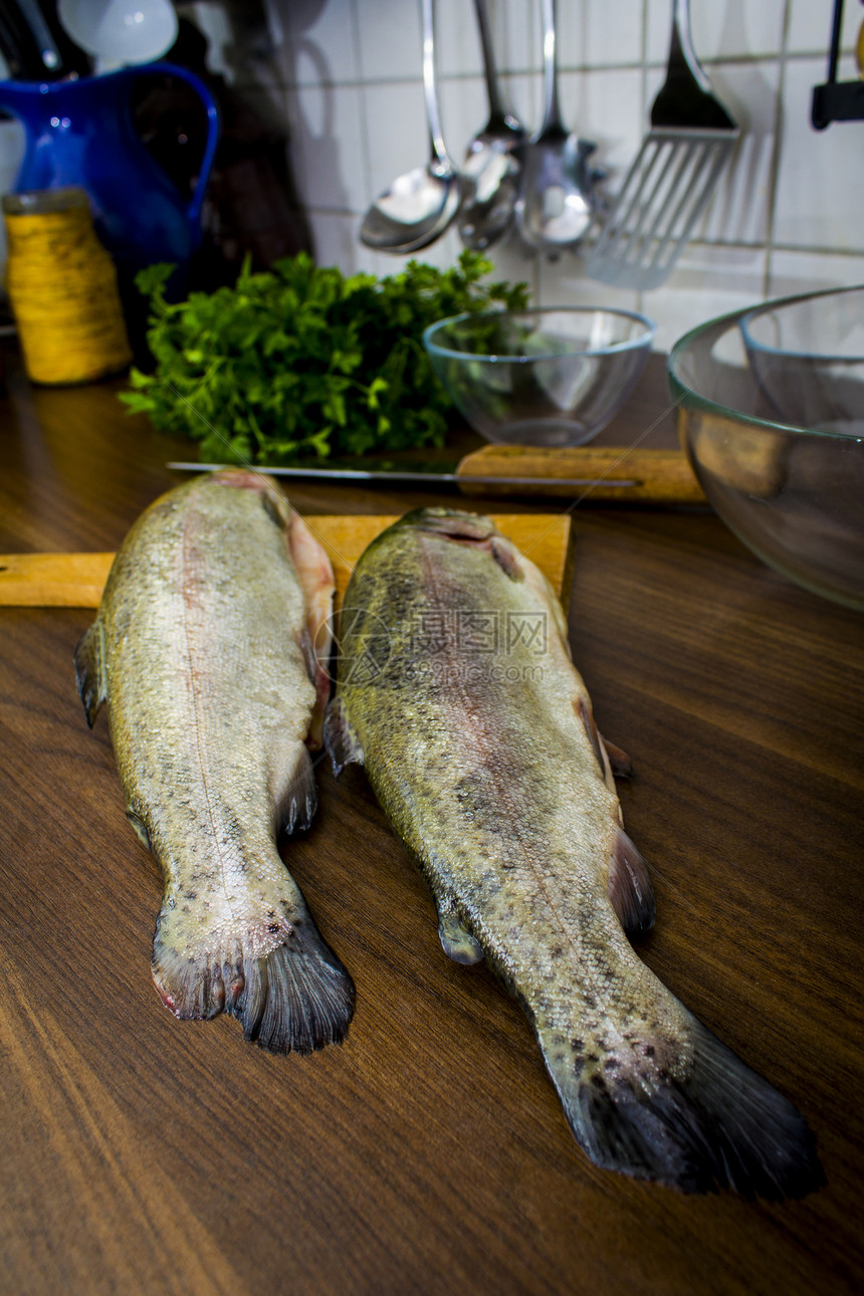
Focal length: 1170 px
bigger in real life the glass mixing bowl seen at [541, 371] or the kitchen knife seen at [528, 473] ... the kitchen knife
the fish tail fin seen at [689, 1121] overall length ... 0.08 meters
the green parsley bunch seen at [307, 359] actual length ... 0.27 meters
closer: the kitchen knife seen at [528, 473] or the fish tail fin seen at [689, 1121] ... the fish tail fin
